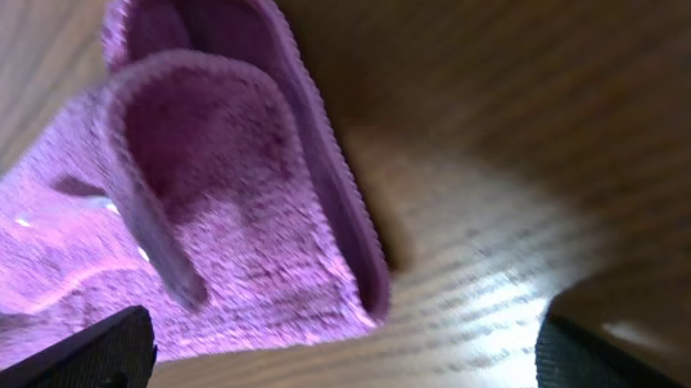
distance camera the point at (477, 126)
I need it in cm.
9.1
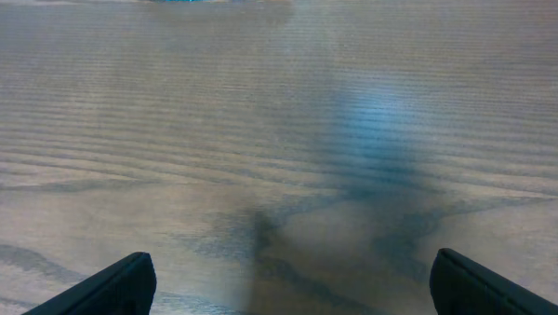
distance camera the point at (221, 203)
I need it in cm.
19.9
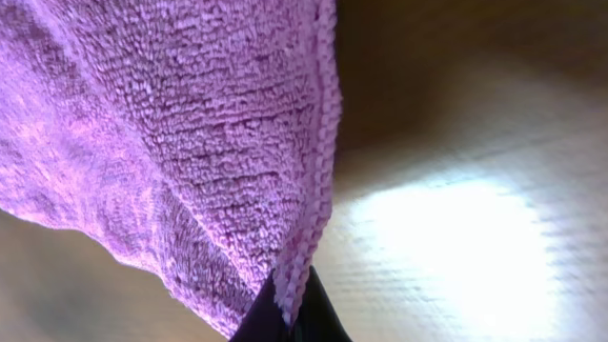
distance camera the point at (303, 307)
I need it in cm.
6.9
